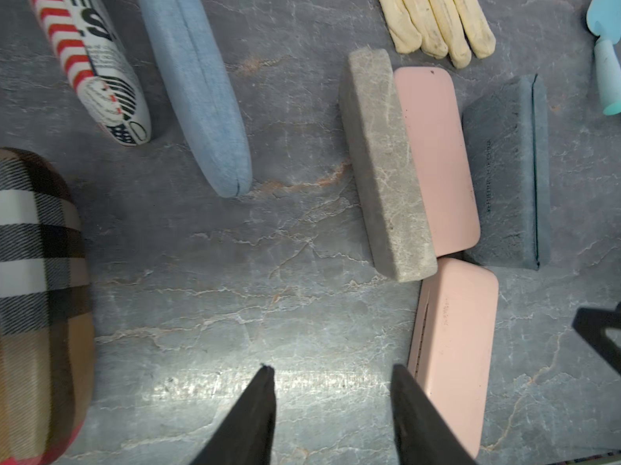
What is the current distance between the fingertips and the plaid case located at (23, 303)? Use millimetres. approx. 150 mm
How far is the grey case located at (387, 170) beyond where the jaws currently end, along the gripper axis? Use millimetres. approx. 121 mm
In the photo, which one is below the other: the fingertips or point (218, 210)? the fingertips
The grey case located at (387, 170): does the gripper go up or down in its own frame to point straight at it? up
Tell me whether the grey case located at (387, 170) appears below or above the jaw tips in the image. above
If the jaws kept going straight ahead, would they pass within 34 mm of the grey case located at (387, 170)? no
